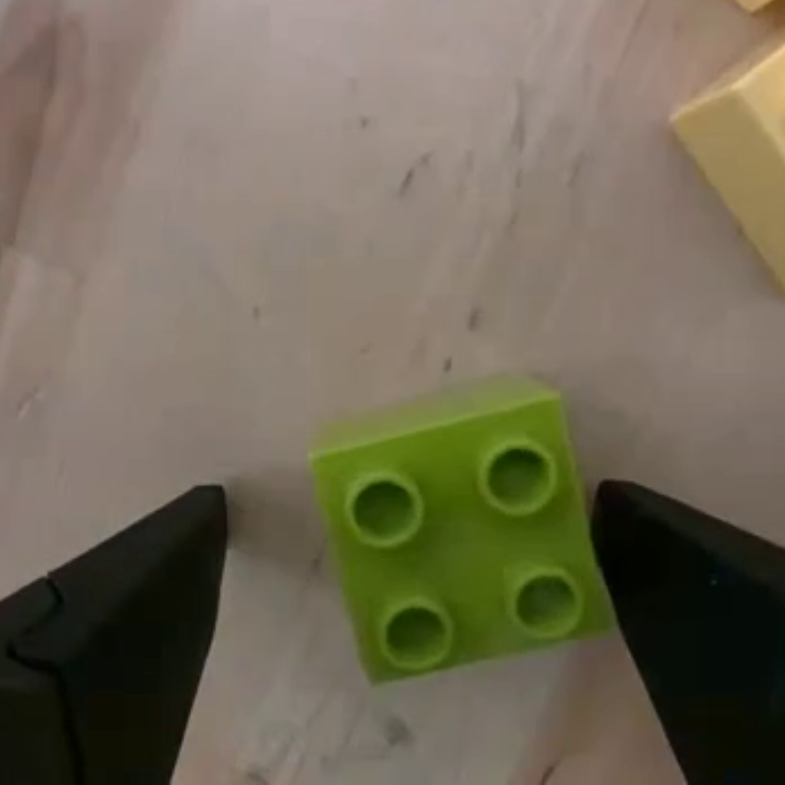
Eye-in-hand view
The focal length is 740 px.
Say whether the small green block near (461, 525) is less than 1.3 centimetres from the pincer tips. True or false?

False.

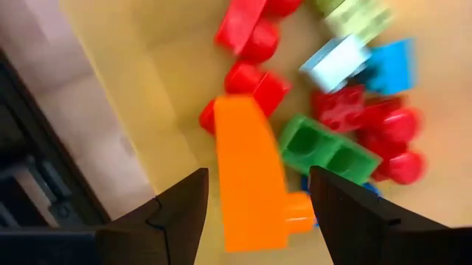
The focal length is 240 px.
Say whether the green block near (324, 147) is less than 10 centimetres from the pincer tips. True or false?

True.

